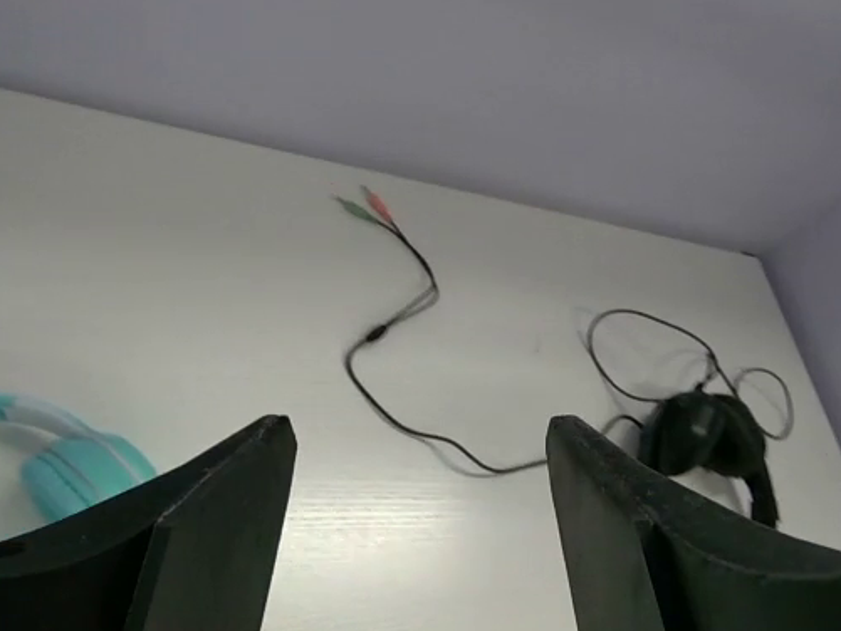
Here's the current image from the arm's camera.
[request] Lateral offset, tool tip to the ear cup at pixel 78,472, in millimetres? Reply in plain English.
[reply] Relative to the jaws, the side-to-side position of the ear cup at pixel 78,472 is 190 millimetres to the left.
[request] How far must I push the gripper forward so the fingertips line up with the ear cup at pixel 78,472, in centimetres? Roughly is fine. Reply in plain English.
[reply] The forward distance from the fingertips along the gripper's axis to the ear cup at pixel 78,472 is 9 centimetres.
